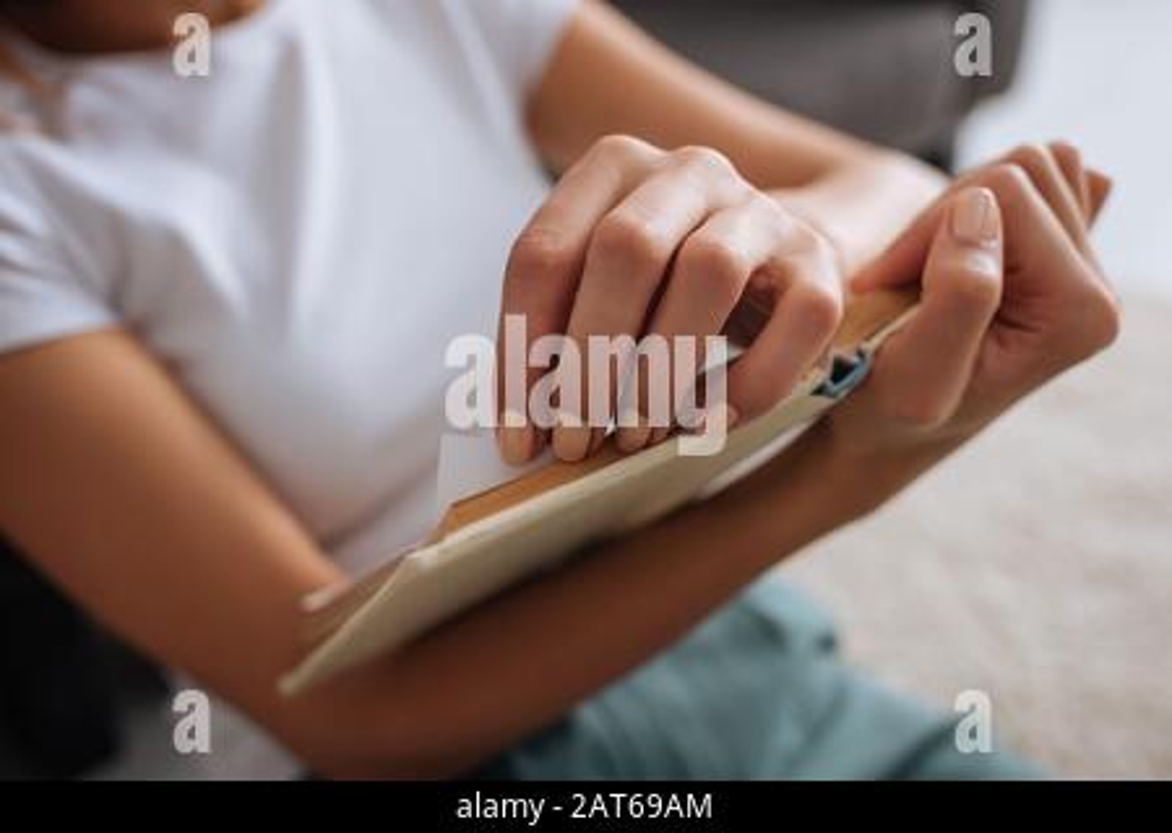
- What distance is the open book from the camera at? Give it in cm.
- 49.1 centimetres.
